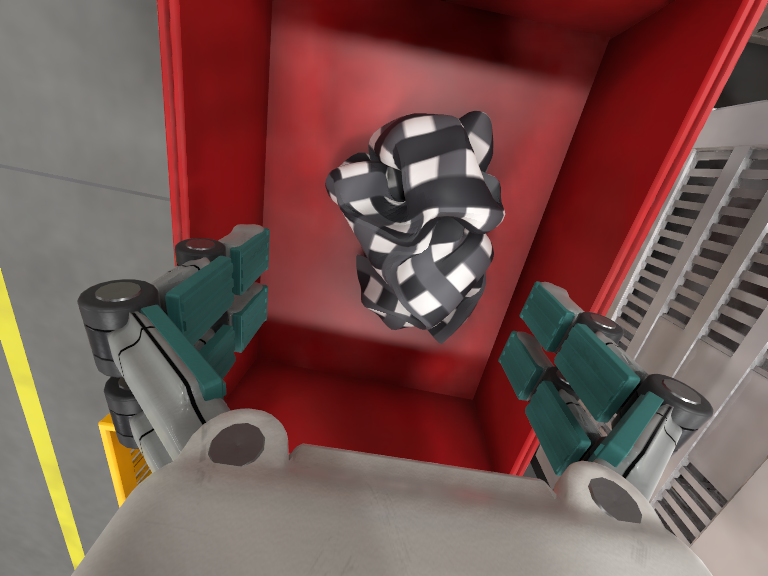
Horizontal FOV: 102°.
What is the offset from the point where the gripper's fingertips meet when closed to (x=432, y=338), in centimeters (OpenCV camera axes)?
(4.4, 4.6, 16.7)

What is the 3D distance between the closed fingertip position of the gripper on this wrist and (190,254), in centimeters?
8.5

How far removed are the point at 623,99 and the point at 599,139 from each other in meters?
0.024

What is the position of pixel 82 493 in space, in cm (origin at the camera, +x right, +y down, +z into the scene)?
(-113.1, 77.1, 116.5)

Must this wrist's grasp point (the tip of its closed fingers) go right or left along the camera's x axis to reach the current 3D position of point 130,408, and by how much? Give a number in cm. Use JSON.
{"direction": "left", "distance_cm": 7.3}

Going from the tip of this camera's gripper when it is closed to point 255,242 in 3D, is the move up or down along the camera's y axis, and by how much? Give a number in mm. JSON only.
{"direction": "up", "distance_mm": 24}

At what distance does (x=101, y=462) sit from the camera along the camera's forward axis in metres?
1.095

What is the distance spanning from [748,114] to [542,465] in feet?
1.838

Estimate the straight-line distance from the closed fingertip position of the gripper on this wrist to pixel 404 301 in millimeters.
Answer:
97

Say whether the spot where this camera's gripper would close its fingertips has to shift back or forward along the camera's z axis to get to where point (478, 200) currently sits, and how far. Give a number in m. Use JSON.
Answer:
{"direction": "forward", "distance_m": 0.047}

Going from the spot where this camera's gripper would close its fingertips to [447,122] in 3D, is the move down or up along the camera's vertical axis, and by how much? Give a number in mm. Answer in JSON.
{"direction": "up", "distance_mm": 113}

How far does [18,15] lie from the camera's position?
61.9 cm

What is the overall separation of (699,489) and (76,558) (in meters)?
2.147

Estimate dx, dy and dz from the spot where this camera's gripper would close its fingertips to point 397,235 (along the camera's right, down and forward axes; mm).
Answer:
(4, -43, 69)

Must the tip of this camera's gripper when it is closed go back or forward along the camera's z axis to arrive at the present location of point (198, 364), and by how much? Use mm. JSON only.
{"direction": "back", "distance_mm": 88}

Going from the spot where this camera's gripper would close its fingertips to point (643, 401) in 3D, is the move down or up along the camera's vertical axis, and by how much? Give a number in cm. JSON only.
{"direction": "down", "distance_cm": 2.3}

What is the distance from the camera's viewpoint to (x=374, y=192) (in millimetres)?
230

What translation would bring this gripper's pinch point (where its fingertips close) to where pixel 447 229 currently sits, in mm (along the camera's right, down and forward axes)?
(40, -48, 74)

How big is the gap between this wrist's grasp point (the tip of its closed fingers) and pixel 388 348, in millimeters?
184

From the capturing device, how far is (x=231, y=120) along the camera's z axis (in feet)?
0.656
